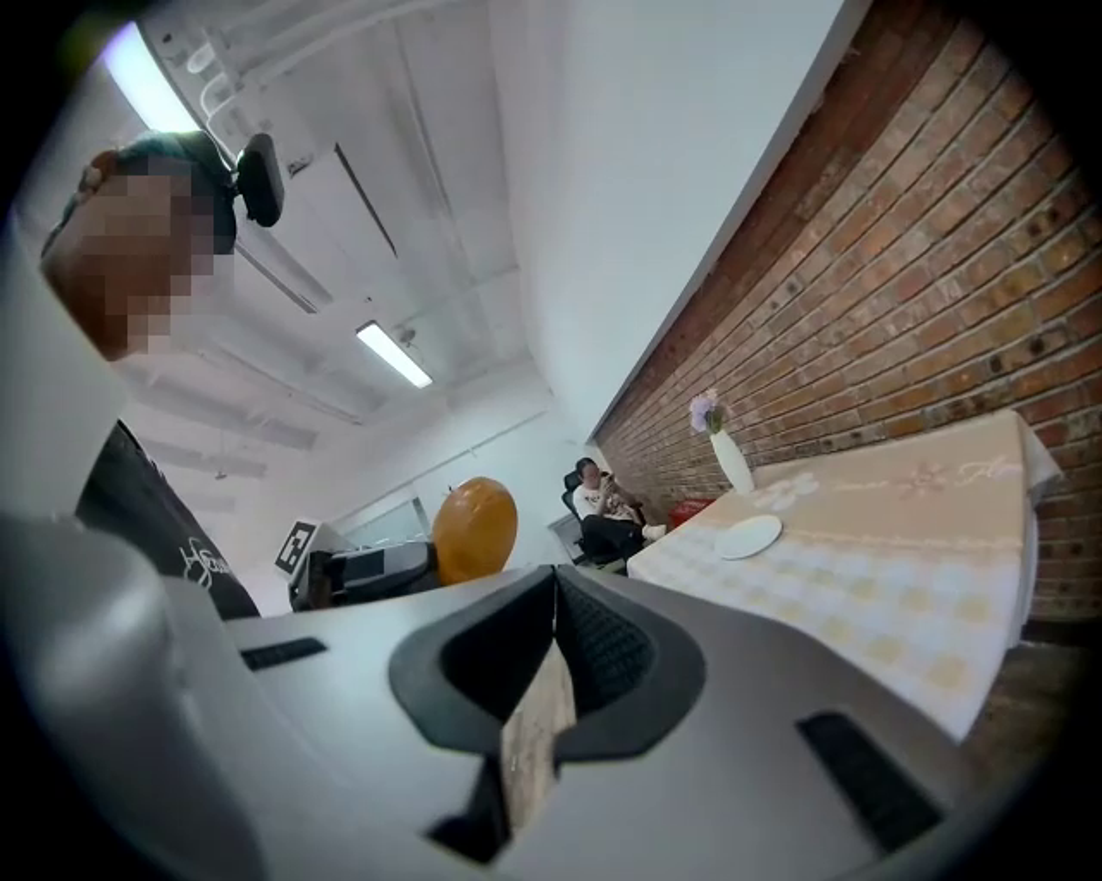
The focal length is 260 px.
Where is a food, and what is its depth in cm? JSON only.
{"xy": [476, 530], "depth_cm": 17.4}
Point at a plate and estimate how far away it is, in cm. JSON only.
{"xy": [748, 537], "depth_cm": 46.9}
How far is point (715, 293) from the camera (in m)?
0.800
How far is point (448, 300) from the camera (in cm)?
239.5
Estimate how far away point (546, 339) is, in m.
2.732
